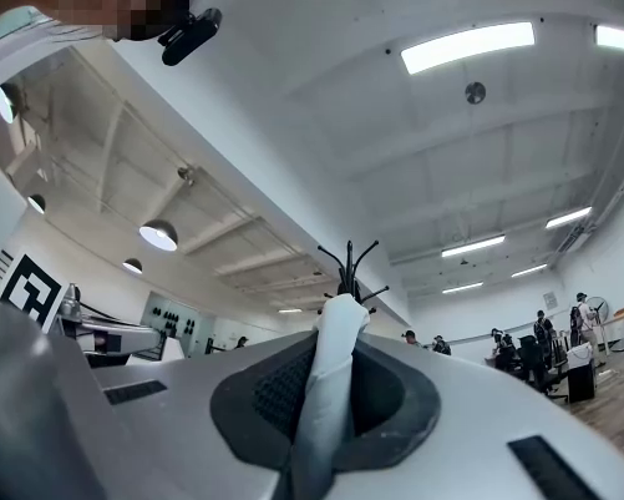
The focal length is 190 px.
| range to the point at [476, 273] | 4.56 meters |
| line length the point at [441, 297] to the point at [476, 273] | 1.35 meters |
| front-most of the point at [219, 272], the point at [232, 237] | The point at [232, 237] |
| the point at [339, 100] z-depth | 1.89 meters |
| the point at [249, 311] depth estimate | 6.99 meters |
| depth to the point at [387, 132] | 2.14 meters |
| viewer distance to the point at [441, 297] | 5.24 meters |
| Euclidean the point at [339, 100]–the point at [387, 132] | 0.79 meters |
